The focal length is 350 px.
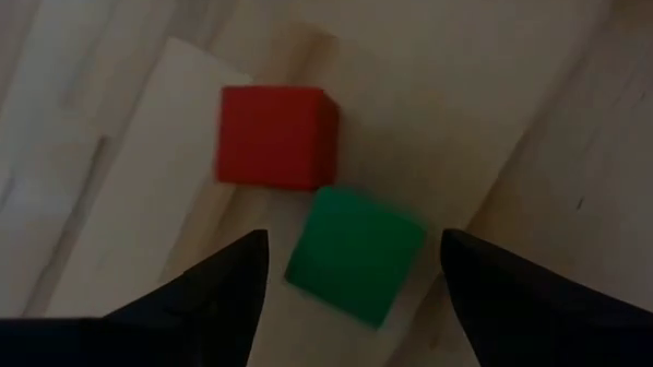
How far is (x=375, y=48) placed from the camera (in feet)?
0.401

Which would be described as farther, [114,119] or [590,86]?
[114,119]

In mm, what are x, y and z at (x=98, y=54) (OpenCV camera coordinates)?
(-99, -56, 153)

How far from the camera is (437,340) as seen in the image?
0.117m

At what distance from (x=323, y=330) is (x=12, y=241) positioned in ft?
0.509

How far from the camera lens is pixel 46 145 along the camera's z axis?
0.526 feet

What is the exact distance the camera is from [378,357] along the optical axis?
122 millimetres

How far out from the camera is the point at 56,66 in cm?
15.9

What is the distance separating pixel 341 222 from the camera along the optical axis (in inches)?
3.93

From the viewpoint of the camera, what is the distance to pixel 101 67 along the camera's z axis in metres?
0.153

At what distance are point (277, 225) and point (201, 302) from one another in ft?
0.224

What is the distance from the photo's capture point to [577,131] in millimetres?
106

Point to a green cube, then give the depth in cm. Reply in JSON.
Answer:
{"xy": [355, 253], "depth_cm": 9.9}

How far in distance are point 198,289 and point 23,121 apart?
16.0 centimetres

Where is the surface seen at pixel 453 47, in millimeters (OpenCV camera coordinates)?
(42, -44, 115)

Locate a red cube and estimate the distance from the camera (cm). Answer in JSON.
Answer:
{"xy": [275, 137], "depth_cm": 10.0}

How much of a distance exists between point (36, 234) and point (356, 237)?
0.513 feet

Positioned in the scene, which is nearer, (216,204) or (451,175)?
(451,175)

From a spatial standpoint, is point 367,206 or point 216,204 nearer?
point 367,206
